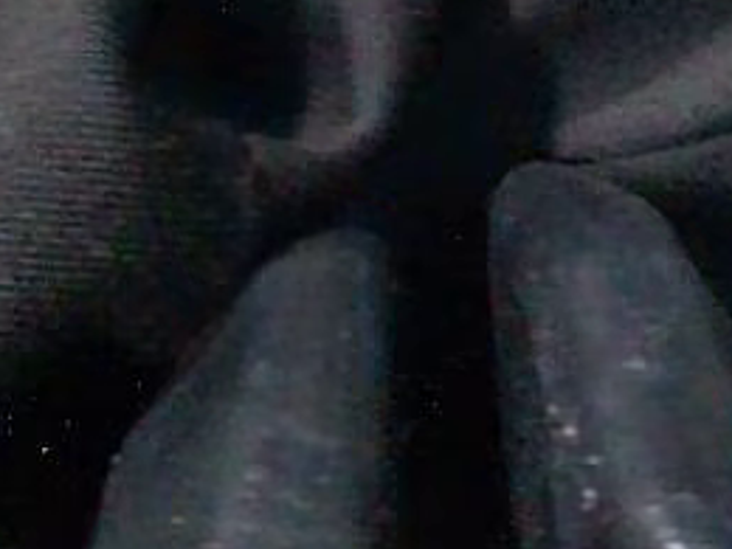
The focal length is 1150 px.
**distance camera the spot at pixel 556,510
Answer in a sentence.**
The camera sees the spot at pixel 556,510 at a depth of 6.5 cm.

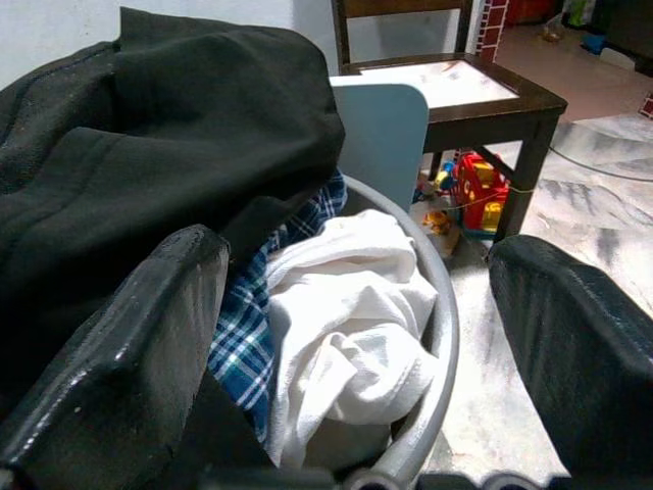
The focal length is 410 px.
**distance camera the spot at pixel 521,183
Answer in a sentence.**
The camera sees the spot at pixel 521,183 at a depth of 90.3 cm.

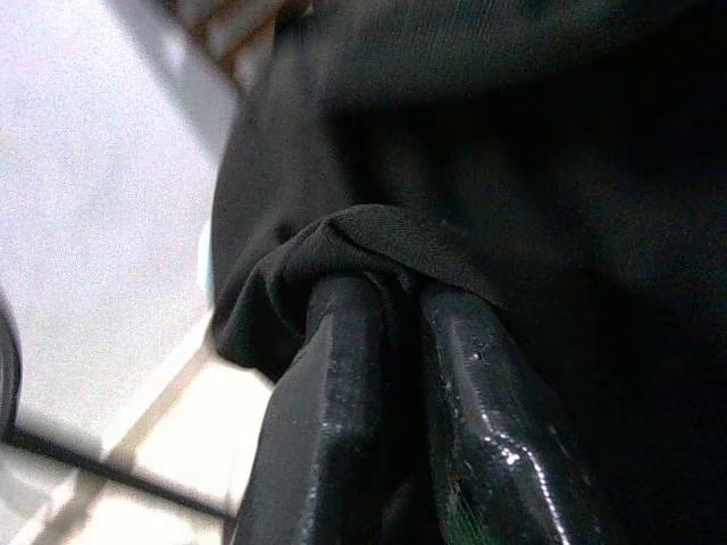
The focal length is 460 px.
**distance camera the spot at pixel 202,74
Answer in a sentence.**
The camera sees the spot at pixel 202,74 at a depth of 99.2 cm.

